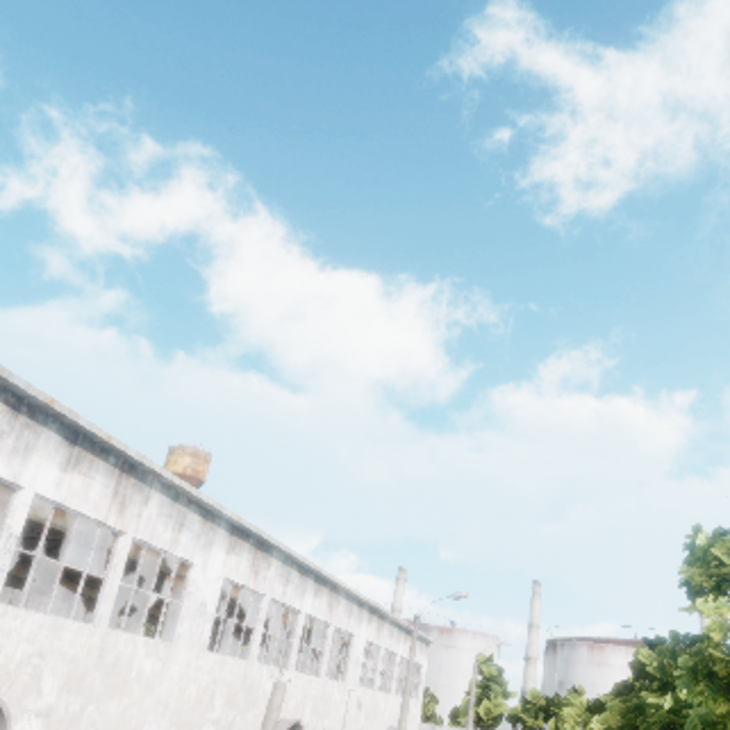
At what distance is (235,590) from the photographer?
1292 inches

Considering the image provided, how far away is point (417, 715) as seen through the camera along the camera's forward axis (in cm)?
5284

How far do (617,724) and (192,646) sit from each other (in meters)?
14.1

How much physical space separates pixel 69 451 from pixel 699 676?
16.2 meters

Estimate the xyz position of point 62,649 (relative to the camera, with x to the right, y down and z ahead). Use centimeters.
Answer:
(-756, 736, 1868)

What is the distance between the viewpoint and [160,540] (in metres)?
22.6

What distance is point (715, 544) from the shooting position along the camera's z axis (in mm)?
16010

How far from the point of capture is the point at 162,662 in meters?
22.6

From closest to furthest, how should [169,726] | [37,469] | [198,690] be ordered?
[37,469], [169,726], [198,690]

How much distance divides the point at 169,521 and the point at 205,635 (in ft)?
16.0

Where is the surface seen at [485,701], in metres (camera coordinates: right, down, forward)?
(12.75, 35.51, 71.83)

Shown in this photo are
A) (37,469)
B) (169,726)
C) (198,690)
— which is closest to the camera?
(37,469)

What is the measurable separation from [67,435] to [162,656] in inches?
324

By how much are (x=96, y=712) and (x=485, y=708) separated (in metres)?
61.6

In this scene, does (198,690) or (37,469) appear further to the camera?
(198,690)

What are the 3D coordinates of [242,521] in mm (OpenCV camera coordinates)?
(-4312, 5904, 26521)

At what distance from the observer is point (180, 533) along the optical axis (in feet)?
77.6

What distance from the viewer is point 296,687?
32098 millimetres

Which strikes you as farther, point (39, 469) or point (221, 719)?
point (221, 719)

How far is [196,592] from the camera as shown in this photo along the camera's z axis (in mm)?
24480

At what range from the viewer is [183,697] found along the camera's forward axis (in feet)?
77.6

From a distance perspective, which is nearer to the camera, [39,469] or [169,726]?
[39,469]

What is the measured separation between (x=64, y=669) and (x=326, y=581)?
17839 mm
